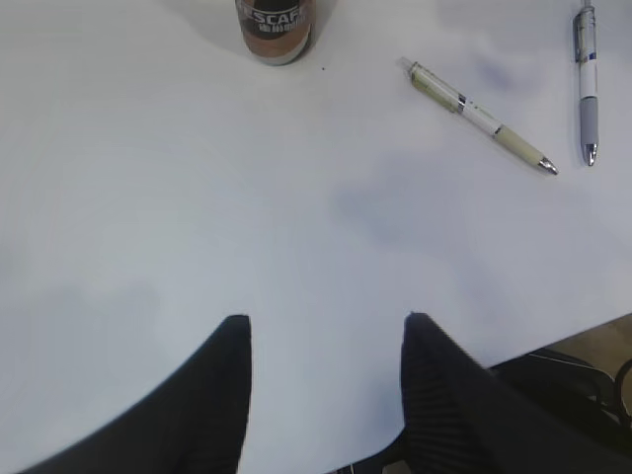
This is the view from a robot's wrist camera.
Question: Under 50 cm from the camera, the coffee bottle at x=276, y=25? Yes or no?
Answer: Yes

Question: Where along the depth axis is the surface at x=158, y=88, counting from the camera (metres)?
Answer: The surface at x=158, y=88 sits about 0.383 m away.

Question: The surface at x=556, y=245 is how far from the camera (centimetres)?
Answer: 35.5 cm, roughly.

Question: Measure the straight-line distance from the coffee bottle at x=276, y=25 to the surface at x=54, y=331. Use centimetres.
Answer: Estimated: 26.1 cm.

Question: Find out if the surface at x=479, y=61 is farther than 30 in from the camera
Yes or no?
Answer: No

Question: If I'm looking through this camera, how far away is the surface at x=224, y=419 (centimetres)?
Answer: Looks like 9.1 cm.

